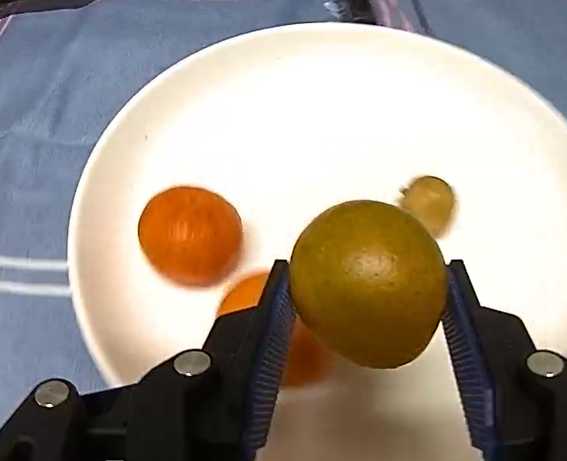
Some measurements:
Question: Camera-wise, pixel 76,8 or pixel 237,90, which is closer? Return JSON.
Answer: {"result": "pixel 237,90"}

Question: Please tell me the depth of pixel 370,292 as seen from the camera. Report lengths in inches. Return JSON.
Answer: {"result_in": 3.9}

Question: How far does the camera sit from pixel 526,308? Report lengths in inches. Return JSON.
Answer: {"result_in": 7.8}

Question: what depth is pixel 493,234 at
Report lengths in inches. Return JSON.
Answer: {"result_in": 8.7}

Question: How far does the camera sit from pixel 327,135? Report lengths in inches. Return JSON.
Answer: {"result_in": 10.0}

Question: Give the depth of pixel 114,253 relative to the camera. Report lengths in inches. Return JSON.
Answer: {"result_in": 8.0}

